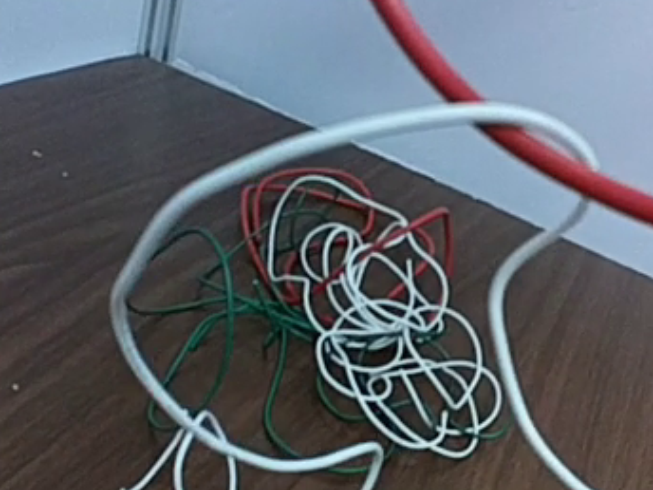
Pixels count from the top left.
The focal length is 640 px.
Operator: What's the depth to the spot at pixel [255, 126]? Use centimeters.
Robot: The spot at pixel [255, 126] sits about 52.3 centimeters away.
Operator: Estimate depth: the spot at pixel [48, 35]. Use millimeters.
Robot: It's 553 millimeters away.
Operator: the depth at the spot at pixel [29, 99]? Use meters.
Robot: I'd estimate 0.479 meters.
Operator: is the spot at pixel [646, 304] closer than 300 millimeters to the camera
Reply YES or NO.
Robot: NO.
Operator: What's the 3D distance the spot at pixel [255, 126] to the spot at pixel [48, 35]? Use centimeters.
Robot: Best guess: 23.4 centimeters.
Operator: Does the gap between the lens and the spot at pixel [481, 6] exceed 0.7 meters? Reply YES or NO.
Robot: NO.
